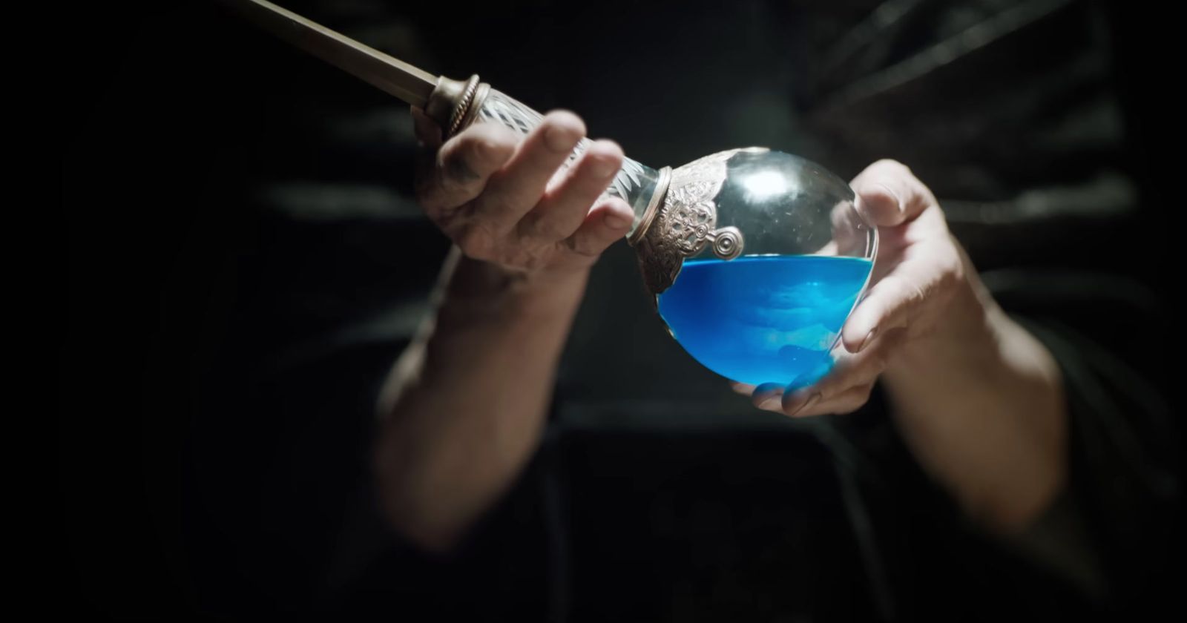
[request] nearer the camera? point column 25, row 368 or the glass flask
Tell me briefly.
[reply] the glass flask
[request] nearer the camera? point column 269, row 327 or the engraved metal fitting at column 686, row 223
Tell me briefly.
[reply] the engraved metal fitting at column 686, row 223
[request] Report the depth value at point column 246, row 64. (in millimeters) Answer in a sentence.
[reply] I'd estimate 653mm.
